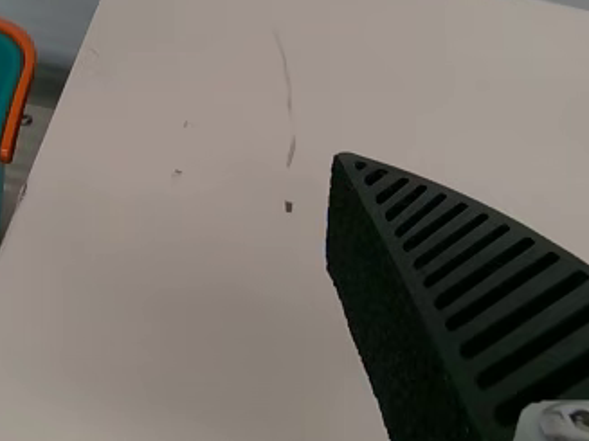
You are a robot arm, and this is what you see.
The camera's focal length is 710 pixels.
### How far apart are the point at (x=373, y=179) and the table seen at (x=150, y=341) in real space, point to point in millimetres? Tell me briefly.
207 millimeters

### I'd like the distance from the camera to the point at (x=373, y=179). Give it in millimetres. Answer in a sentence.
I'd say 119 millimeters.

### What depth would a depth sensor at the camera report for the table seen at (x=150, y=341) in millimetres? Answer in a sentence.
It's roughly 303 millimeters from the lens.

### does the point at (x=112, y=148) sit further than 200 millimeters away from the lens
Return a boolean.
true

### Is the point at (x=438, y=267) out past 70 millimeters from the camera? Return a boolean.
true

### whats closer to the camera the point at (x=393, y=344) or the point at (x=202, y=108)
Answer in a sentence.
The point at (x=393, y=344) is the nearer one.

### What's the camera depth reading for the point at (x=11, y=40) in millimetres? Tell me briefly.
Approximately 419 millimeters.

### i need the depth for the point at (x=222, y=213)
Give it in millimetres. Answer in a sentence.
Its depth is about 347 millimeters.

